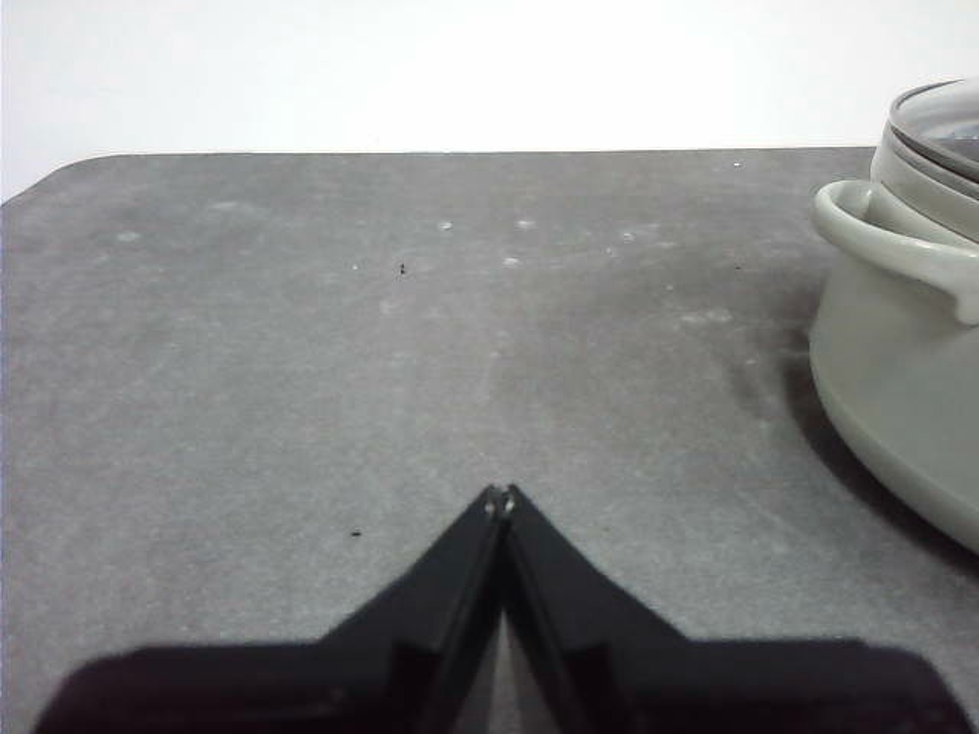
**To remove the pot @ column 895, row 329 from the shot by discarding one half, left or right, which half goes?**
right

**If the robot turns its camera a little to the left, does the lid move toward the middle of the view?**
no

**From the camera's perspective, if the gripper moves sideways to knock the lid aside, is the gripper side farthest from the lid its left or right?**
left

